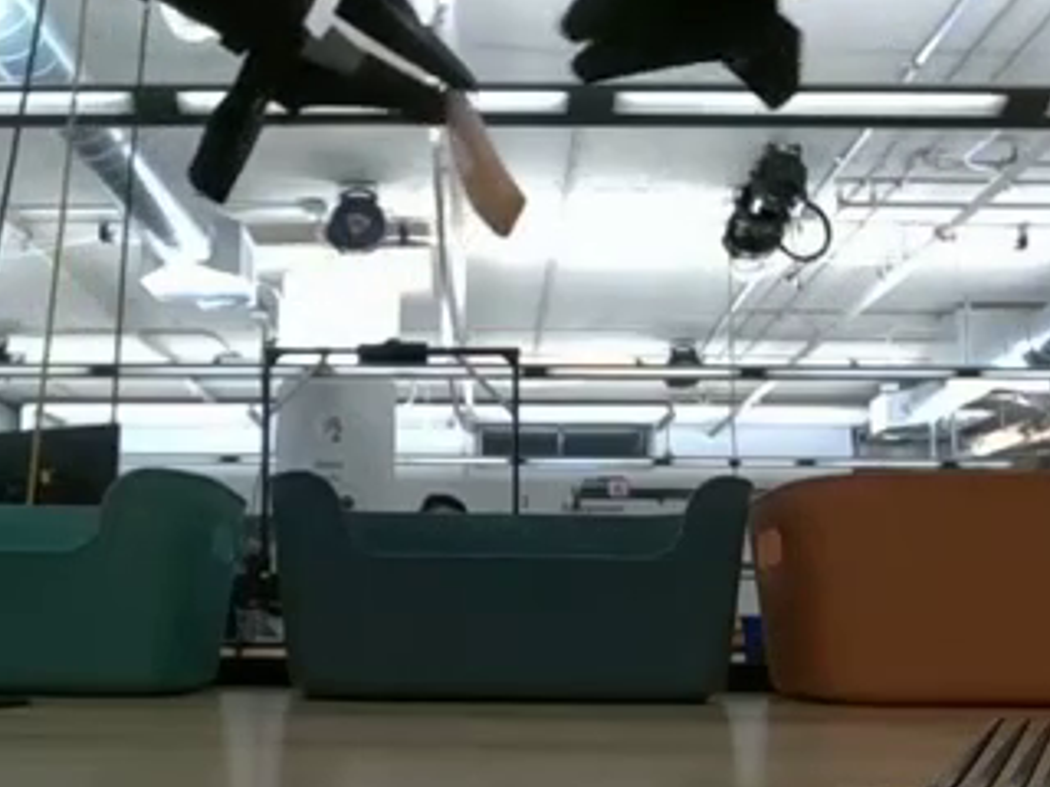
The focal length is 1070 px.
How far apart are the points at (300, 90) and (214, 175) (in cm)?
5.5
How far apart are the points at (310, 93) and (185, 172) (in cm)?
7.0
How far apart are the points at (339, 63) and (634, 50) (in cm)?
12.5
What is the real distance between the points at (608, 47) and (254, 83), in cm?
15.0
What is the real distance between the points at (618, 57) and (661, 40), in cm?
1.8
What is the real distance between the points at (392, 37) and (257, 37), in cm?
5.8
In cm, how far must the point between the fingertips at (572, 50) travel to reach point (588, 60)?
1.3
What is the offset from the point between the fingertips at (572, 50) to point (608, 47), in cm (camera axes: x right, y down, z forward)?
1.6, -0.6, 1.0
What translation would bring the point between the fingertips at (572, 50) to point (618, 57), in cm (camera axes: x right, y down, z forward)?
1.9, -0.1, 0.7
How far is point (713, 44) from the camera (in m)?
0.436
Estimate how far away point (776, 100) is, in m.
0.485
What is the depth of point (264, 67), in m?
0.453
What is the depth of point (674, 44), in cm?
43.4
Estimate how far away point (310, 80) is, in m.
0.451
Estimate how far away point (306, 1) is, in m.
0.455
